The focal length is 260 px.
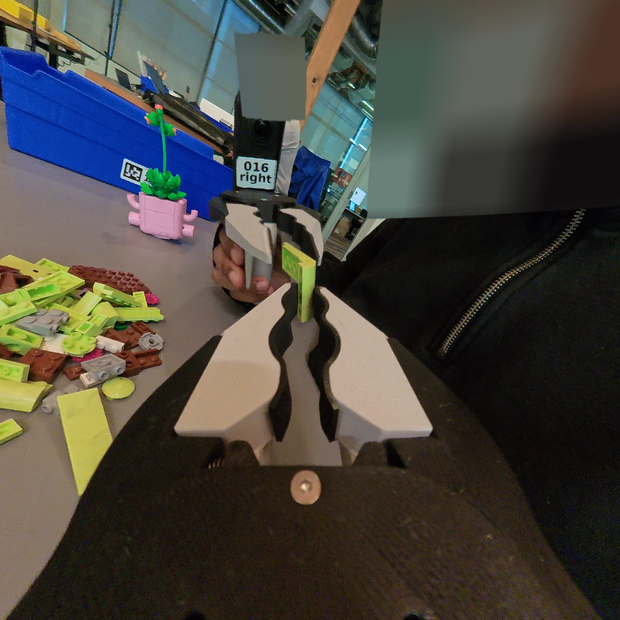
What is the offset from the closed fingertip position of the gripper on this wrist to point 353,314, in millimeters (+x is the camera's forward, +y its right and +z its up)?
(-46, 18, -16)

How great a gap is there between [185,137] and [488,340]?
0.65m

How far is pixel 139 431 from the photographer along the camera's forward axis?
0.06 m

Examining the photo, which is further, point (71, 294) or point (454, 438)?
point (71, 294)

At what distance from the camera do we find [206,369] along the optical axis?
81mm

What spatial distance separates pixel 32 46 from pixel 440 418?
424.1cm

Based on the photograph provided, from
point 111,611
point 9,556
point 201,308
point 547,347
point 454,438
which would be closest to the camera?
point 111,611

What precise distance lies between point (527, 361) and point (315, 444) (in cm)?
15.2

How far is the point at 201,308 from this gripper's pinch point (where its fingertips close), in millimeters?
158

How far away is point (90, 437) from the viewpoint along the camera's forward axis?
125 millimetres

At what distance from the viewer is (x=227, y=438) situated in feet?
0.21

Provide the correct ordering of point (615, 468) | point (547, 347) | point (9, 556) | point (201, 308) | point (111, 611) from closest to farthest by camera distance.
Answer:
point (111, 611), point (9, 556), point (615, 468), point (547, 347), point (201, 308)

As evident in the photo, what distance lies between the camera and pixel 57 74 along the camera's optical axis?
0.43m

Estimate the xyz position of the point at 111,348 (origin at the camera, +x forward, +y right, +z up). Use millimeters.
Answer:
(167, -127, -25)

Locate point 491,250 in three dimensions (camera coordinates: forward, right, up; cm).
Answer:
(20.6, 14.4, 4.7)

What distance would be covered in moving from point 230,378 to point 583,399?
0.581 feet

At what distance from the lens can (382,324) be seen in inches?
10.33

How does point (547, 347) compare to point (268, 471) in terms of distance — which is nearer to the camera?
point (268, 471)

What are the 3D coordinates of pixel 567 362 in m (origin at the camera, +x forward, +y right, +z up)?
(0.146, 0.144, -0.030)

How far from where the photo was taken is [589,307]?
0.15m

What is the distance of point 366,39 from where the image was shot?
9.951ft

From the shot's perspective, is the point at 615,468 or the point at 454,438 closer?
the point at 454,438

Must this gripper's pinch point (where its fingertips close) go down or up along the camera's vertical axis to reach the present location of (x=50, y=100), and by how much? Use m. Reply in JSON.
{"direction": "up", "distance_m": 0.239}

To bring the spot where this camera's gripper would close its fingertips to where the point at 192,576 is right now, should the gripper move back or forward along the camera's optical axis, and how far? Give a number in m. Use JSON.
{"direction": "back", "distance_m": 0.113}

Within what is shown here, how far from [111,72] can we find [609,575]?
6704mm

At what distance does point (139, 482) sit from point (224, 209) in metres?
0.18

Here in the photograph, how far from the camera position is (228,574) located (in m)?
0.04
